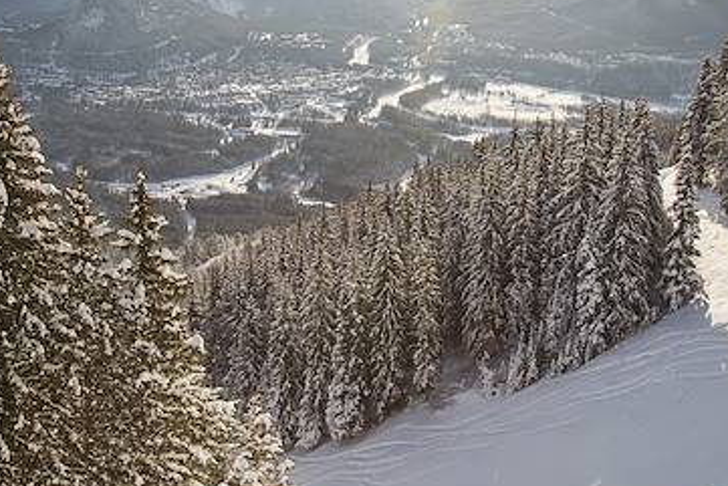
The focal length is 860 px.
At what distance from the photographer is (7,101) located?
16.0 metres

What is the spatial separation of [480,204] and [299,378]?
57.7 feet

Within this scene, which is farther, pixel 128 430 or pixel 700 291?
pixel 700 291

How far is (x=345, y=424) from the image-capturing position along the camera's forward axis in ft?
185

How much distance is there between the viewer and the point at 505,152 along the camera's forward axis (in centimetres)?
6628

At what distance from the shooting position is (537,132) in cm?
6028

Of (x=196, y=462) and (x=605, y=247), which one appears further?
(x=605, y=247)

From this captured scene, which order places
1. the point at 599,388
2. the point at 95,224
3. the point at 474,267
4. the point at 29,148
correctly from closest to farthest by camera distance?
the point at 29,148 < the point at 95,224 < the point at 599,388 < the point at 474,267

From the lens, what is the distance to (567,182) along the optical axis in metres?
53.7

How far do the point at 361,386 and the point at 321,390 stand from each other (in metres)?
3.59

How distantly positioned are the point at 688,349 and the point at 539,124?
2019 cm

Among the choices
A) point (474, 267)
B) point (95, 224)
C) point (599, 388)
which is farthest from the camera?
point (474, 267)

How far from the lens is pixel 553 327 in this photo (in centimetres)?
5416

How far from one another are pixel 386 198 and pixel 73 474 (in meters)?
53.3

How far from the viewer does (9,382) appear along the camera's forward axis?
15.4 m

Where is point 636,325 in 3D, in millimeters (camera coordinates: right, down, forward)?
(16475, 4879, 52575)

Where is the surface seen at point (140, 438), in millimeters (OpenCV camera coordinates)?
(-4526, 3905, 18355)

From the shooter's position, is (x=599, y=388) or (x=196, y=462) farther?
(x=599, y=388)

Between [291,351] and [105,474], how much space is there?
4499 centimetres

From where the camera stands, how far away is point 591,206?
5269 cm

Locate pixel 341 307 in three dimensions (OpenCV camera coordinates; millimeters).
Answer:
(-1350, 3952, 55876)

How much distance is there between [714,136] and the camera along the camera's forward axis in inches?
2475

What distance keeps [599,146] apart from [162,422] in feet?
137
